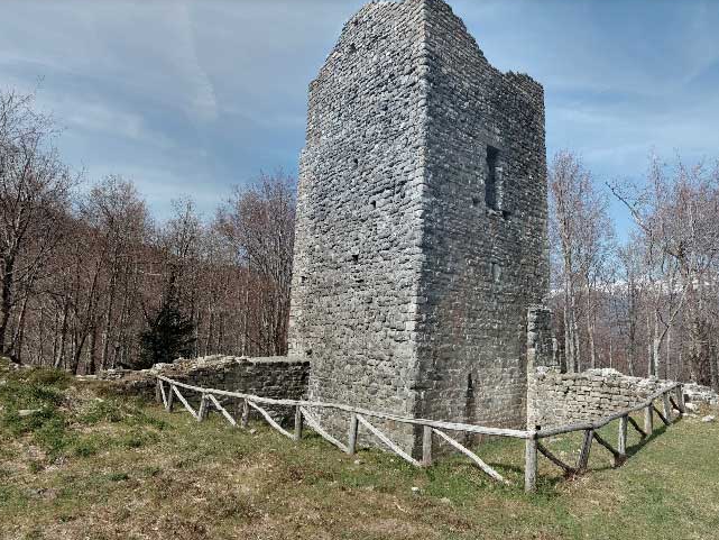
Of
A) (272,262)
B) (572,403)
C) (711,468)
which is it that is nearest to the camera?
(711,468)

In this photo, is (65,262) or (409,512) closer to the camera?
(409,512)

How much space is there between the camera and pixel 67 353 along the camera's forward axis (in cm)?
3146

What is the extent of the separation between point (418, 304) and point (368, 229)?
2588 millimetres

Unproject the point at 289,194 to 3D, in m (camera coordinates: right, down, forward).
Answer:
(-4.22, -4.71, 28.09)

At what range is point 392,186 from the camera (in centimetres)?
1051

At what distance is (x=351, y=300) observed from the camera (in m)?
11.2

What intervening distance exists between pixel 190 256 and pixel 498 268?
68.1ft

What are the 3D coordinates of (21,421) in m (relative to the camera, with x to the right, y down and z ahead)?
(-6.30, 2.85, 9.04)

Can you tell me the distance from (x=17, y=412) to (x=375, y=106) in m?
10.2

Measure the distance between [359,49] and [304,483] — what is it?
10797 mm

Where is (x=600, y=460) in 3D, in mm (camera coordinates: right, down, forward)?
(4795, 3784, 8260)

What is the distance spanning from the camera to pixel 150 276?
26.5 m

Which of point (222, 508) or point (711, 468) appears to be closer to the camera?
point (222, 508)

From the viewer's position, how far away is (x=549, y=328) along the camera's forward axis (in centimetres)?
1185

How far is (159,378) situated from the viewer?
1363cm

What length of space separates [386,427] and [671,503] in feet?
18.0

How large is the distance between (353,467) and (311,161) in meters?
10.6

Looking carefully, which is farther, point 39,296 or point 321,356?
point 39,296

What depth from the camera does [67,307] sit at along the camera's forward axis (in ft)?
74.0

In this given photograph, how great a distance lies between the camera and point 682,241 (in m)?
18.2

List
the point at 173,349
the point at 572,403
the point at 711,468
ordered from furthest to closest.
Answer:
the point at 173,349 > the point at 572,403 > the point at 711,468

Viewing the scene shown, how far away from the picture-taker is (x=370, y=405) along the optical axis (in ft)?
33.6
